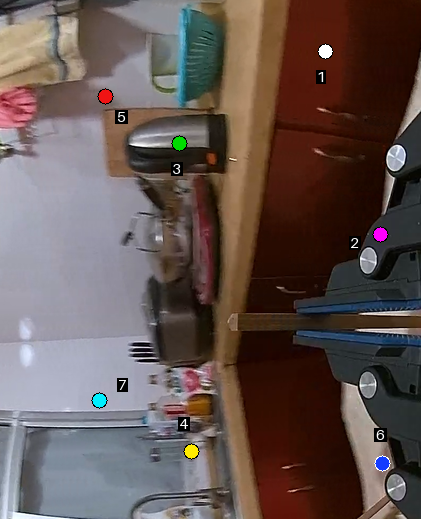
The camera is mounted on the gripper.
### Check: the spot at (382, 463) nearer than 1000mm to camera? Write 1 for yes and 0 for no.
1

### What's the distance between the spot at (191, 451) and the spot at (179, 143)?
~1273mm

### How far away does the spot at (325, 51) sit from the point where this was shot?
~433mm

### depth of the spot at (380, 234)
~75mm

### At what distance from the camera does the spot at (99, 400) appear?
~1442mm

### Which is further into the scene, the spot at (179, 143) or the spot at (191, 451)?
the spot at (191, 451)

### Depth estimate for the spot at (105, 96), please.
~951mm

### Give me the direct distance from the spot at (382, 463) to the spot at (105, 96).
~1217mm

